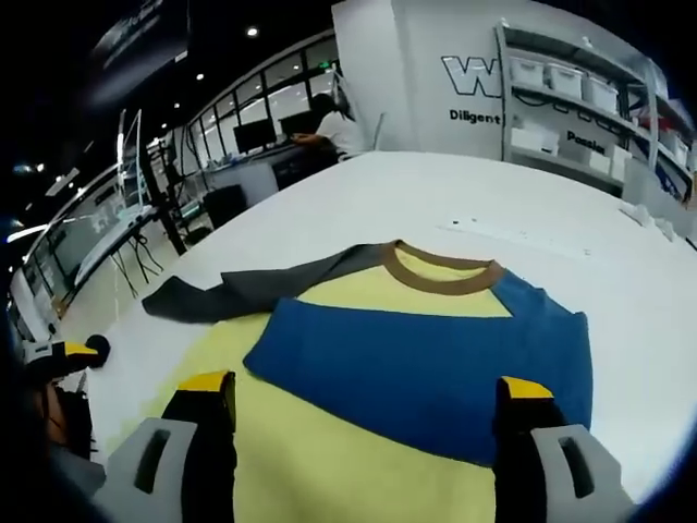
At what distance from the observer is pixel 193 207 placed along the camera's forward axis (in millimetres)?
3207

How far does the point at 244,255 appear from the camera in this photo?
0.333 m

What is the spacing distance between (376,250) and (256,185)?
6.819 ft

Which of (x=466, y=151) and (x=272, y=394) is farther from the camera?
(x=466, y=151)

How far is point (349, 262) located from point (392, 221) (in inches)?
4.72

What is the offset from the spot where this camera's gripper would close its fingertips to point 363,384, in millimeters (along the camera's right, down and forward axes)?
(-10, 24, 24)

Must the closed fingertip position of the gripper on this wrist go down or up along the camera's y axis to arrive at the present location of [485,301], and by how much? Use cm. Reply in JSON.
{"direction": "up", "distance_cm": 2.9}

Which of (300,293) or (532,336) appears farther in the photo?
(300,293)

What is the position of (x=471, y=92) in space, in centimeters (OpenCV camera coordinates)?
(108.1, -179.0, 155.3)

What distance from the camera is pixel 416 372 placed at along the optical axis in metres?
0.153

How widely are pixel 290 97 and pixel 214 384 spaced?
417.7 centimetres

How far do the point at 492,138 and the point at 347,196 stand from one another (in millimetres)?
2204

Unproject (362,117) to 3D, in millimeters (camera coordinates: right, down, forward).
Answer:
(5, -1591, 1961)

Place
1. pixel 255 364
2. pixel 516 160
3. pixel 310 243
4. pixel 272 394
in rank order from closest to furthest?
pixel 272 394
pixel 255 364
pixel 310 243
pixel 516 160

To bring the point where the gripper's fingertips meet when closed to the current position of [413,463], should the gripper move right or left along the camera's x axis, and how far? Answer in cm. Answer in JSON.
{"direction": "right", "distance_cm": 2.0}

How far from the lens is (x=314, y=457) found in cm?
11.1

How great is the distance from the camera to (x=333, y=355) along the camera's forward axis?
0.174 m

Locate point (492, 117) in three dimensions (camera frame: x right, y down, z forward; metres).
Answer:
(1.295, -1.540, 1.608)

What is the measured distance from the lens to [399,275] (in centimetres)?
23.9

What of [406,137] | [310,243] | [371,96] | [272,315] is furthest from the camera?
[406,137]

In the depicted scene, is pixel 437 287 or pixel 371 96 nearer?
pixel 437 287

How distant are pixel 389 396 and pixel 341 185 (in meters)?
0.502

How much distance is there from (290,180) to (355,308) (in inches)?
78.65

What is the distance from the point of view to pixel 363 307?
0.213 meters

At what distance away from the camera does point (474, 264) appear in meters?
0.233

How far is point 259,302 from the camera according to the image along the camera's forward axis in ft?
0.725

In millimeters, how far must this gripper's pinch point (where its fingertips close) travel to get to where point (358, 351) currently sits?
49
